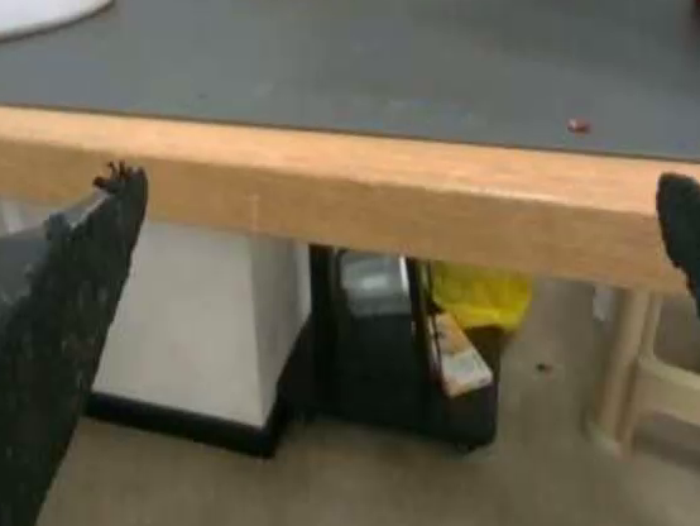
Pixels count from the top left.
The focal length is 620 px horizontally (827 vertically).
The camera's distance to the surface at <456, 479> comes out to 46.5 in.
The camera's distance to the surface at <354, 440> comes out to 49.5 in.
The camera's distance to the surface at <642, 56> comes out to 13.0 in.
